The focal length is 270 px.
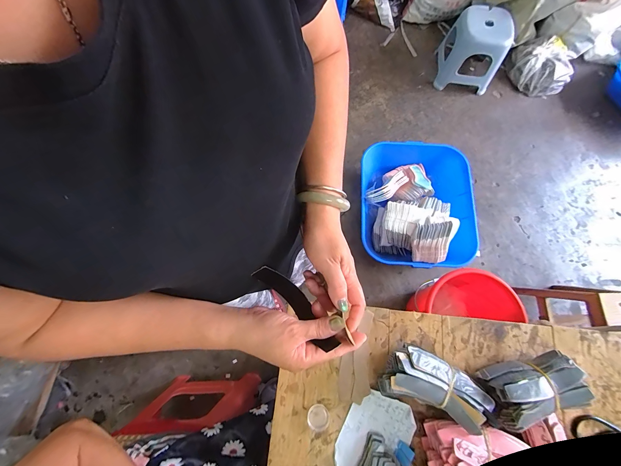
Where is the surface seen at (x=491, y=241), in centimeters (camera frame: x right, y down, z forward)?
(91.7, 4.2, 138.9)

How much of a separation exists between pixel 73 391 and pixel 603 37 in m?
3.33

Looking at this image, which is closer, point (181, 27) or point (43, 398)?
point (181, 27)

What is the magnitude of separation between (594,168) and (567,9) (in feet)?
2.93

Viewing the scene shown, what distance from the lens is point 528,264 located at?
1354mm

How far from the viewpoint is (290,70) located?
185 mm

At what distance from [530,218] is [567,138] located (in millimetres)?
604

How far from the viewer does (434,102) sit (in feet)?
5.19

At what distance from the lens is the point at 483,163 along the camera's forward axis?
1452 mm

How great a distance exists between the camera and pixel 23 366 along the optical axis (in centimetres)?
96.4

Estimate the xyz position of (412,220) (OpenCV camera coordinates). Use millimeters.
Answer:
(435, -53, 1167)

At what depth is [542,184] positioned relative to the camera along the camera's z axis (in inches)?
57.76

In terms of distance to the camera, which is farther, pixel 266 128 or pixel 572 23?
pixel 572 23

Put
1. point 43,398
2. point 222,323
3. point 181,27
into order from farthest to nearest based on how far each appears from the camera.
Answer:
point 43,398
point 222,323
point 181,27

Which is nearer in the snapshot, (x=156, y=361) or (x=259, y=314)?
(x=259, y=314)

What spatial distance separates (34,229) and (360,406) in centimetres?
61.8

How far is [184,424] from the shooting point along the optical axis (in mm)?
810

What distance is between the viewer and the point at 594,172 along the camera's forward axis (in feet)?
4.81

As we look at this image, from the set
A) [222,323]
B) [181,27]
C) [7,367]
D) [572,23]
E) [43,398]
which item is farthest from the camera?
[572,23]

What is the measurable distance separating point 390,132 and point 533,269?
1006mm

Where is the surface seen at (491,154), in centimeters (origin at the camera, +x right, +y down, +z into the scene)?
(98.3, -42.4, 148.6)

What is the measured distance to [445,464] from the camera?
0.49 meters

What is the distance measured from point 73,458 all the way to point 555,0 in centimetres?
266.7
